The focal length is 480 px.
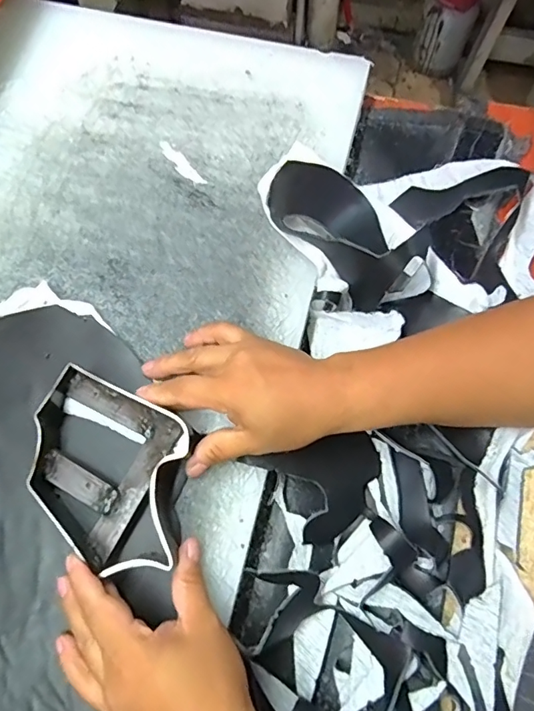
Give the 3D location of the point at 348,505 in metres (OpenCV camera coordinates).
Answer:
(0.063, 0.117, 0.376)

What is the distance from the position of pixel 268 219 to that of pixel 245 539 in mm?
264

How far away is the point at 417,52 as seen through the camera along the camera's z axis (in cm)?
170.5

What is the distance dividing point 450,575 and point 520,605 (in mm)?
49

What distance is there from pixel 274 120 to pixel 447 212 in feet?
0.601

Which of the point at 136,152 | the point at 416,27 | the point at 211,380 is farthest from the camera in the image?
the point at 416,27

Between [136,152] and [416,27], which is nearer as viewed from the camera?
[136,152]

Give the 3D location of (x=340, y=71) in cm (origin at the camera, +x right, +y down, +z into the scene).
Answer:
(7.2, -27.7, 47.1)

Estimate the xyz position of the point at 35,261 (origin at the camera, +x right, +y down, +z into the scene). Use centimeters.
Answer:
(-20.0, -8.1, 41.7)

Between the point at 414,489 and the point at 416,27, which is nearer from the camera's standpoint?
the point at 414,489

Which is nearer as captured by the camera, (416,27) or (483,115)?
(483,115)

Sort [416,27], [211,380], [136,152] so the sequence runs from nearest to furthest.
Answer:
[211,380] < [136,152] < [416,27]

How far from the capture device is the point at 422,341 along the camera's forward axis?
34.3cm

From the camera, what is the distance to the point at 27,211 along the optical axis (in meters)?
0.430

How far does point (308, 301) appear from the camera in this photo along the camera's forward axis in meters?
0.407

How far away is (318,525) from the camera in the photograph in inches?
14.75

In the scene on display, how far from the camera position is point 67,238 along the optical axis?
0.423 meters

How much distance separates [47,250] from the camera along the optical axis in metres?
0.420

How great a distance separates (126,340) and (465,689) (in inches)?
13.78

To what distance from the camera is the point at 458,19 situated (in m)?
1.524

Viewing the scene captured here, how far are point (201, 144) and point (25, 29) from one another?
0.223 m

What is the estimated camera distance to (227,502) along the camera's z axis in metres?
0.361

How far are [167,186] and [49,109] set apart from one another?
0.477 feet
